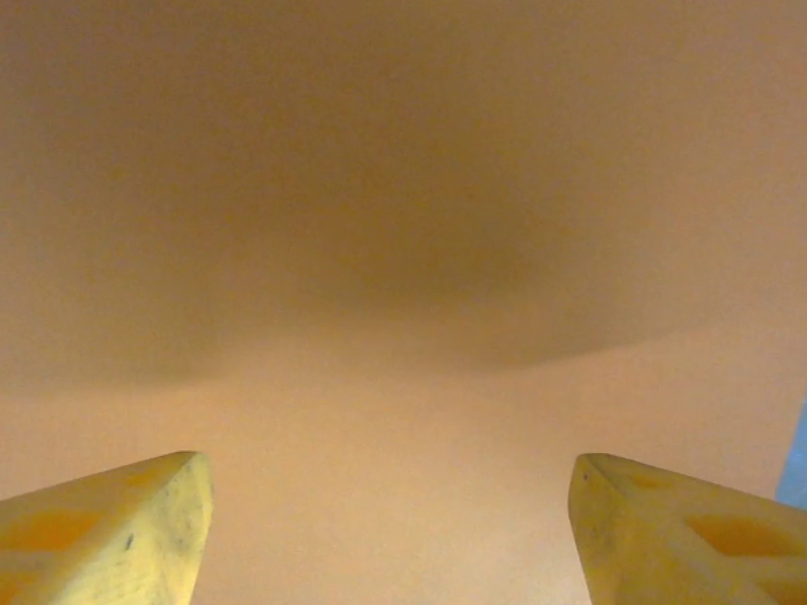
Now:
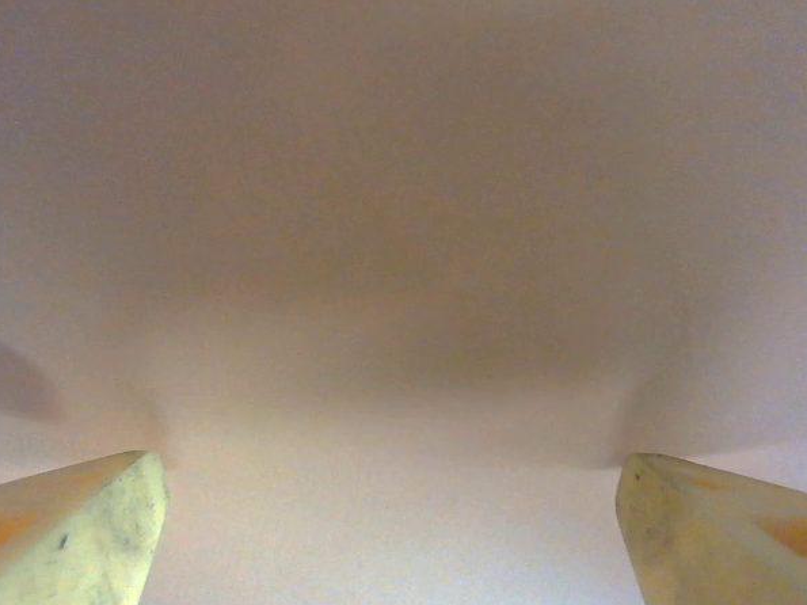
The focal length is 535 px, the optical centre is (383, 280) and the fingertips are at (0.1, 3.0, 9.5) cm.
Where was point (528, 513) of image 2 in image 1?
[498, 418]
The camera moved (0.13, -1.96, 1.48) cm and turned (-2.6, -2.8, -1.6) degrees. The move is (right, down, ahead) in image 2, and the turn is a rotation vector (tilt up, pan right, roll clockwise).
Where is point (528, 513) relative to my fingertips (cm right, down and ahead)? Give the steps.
In image 1: (498, 418)
Lens distortion: small
Without the rotation = (498, 418) rotated by (2.6, 2.8, 1.6) degrees = (521, 397)
Parallax in y = 397 - 513 = -116 px
Pixels from centre = 397 - 280 = 117 px
Depth = (focal length * move down - pixels from centre * move ahead) / parallax = (535 * (-1.96) - 117 * 1.48) / (-116) = (-1048.6 - 173.16) / (-116) = -1221.76 / (-116) = 10.5 cm
Right of the camera = (x - centre x) * depth / focal length = (528 - 383) * 10.5 / 535 = 2.8 cm
Down from the camera = (y - centre y) * depth / focal length = (513 - 280) * 10.5 / 535 = 4.6 cm
Offset = (right, down, depth) - fingertips = (2.8, 4.6, 10.5) - (0.1, 3.0, 9.5) = (2.7, 1.6, 1.0) cm
Between the fingers? no
